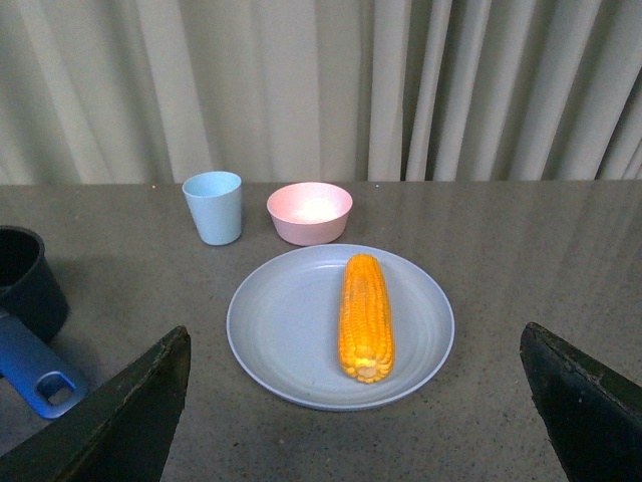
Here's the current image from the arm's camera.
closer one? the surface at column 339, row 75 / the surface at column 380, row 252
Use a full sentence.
Of the surface at column 339, row 75 and the surface at column 380, row 252, the lower depth value goes to the surface at column 380, row 252.
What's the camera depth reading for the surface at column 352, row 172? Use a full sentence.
The surface at column 352, row 172 is at a depth of 73.3 cm.
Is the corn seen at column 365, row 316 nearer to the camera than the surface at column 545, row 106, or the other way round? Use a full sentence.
In the depth comparison of the surface at column 545, row 106 and the corn seen at column 365, row 316, the closer one is the corn seen at column 365, row 316.
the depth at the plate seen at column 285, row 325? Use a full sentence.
Looking through the camera, the plate seen at column 285, row 325 is about 41.3 cm away.
